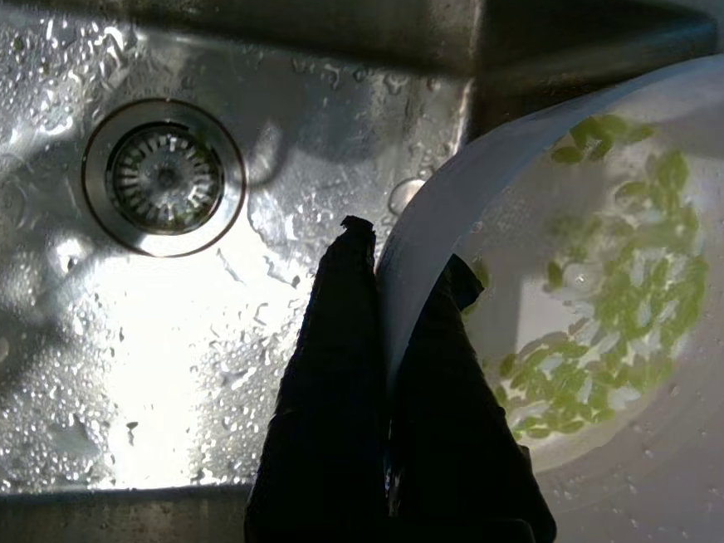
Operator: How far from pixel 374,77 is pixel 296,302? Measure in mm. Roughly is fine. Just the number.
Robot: 188
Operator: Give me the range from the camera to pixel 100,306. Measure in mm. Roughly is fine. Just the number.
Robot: 405
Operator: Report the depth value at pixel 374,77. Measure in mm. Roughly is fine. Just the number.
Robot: 420
